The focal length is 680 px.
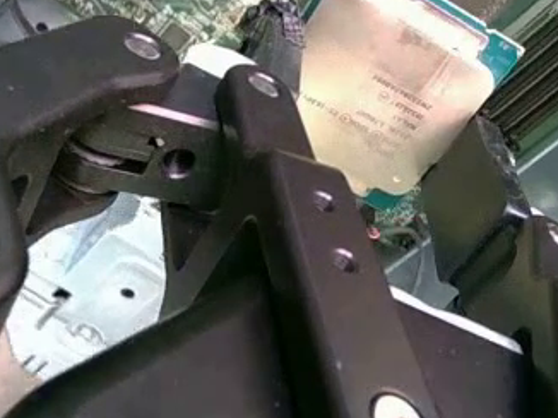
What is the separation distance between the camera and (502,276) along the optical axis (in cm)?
12.1

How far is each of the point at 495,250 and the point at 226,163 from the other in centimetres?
5.6

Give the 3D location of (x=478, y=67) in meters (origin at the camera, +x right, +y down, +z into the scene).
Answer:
(0.043, -0.031, 0.143)

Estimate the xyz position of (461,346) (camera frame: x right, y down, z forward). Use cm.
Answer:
(2.4, 1.8, 9.1)

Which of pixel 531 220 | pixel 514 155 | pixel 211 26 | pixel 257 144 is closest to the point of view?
pixel 257 144

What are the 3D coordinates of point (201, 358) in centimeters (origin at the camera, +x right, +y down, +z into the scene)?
(-0.8, 1.5, 7.0)

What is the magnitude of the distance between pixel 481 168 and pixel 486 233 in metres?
0.02

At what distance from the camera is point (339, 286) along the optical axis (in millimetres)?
77

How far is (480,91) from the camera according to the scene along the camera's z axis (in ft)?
0.48

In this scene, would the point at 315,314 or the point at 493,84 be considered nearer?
the point at 315,314

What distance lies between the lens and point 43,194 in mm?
103

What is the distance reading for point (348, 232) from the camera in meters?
0.09

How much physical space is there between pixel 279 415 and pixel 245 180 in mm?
36

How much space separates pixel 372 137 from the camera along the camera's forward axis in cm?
15.6

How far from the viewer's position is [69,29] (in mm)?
102

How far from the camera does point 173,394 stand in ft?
0.21

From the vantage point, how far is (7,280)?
66 mm

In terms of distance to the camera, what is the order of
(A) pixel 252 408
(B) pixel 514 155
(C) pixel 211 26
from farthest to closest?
(B) pixel 514 155 → (C) pixel 211 26 → (A) pixel 252 408

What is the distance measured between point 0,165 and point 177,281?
3.8 centimetres

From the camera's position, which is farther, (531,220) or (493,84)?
(493,84)

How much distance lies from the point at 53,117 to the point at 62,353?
0.25 metres

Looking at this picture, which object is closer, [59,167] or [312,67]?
[59,167]
